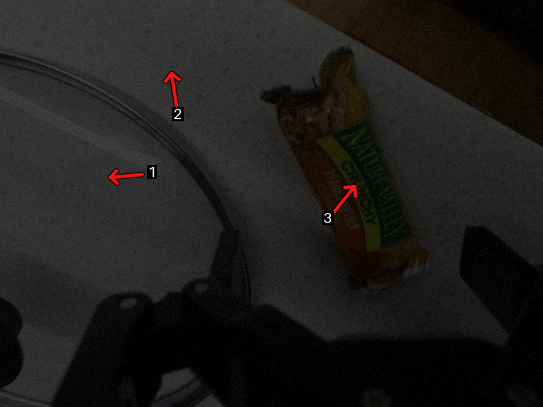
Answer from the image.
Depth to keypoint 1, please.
Somewhere near 23.4 cm.
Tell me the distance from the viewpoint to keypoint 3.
Roughly 19.6 cm from the viewpoint.
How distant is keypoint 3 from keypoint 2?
Estimated: 10.7 cm.
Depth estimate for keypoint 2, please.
It's about 20.6 cm away.
